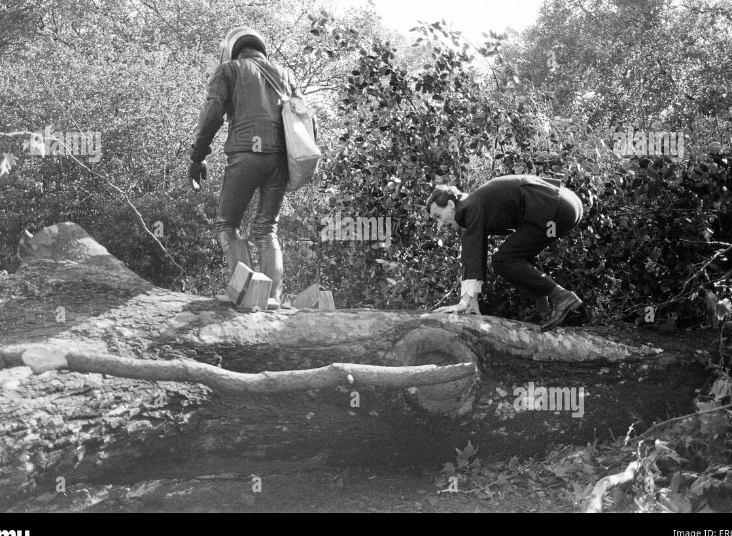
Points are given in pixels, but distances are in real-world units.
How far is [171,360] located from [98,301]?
1.24 m

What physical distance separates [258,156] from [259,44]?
890 mm

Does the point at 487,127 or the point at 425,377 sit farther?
the point at 487,127

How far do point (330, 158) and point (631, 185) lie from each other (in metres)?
2.81

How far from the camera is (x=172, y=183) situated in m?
15.3

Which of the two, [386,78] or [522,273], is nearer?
[522,273]

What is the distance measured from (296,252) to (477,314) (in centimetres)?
508

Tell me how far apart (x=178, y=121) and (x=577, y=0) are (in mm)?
13651

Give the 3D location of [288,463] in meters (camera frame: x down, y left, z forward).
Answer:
(1.08, 0.43, 4.55)

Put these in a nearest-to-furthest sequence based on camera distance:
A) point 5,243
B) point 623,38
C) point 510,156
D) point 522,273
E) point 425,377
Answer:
point 425,377 < point 522,273 < point 510,156 < point 5,243 < point 623,38

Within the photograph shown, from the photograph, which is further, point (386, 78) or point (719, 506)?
point (386, 78)

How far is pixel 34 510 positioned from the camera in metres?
3.95

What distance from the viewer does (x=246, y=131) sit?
17.7ft

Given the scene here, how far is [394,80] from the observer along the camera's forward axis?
6.89 metres

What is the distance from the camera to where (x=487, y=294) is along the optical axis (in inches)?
247

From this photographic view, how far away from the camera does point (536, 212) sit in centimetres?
508

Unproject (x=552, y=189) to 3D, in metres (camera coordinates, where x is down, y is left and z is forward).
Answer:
(-0.49, -1.17, 5.17)

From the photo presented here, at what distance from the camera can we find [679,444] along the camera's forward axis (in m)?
4.72

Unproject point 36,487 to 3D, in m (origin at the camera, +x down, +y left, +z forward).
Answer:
(1.04, 1.56, 3.88)

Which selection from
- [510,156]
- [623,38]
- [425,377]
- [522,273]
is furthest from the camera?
[623,38]

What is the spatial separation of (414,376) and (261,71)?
259 centimetres

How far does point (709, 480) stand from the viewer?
14.1ft

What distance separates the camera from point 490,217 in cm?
511
